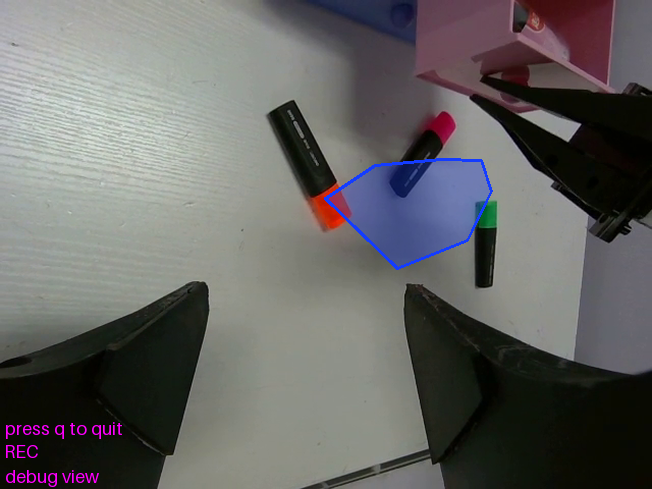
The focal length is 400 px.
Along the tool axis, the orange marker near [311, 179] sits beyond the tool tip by 161 mm.
